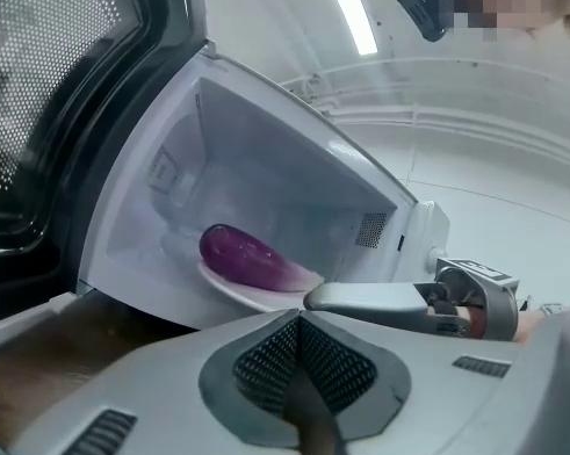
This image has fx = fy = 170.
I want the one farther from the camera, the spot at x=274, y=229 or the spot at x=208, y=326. the spot at x=274, y=229
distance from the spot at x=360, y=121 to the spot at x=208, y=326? 9 feet
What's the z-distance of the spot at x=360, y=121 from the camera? 7 feet
